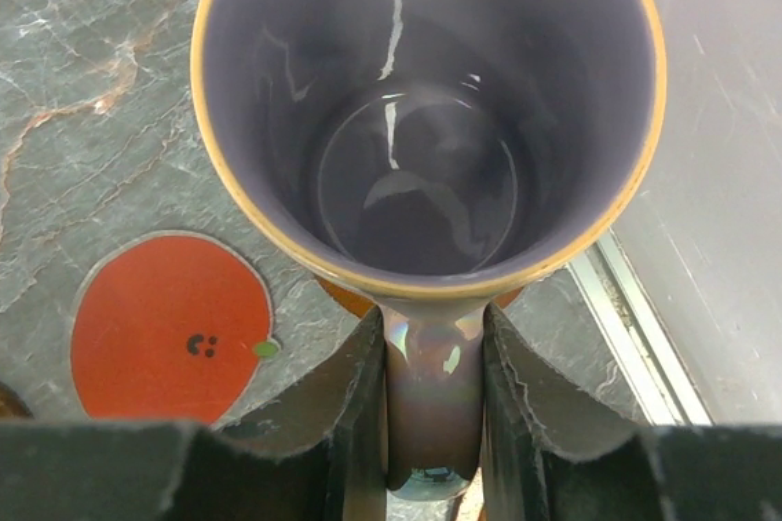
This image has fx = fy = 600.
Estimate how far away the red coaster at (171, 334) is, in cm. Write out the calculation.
Actual size ≈ 7.8 cm
Edge pixels: (76, 322), (270, 331)
Apparent size = sqrt((270 - 76)^2 + (331 - 322)^2) = 194 px
Depth = focal length * actual size / apparent size = 600 * 7.8 / 194 = 24.1 cm
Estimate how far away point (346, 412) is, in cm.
8.1
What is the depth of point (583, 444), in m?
0.066
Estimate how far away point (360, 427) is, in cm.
8.3
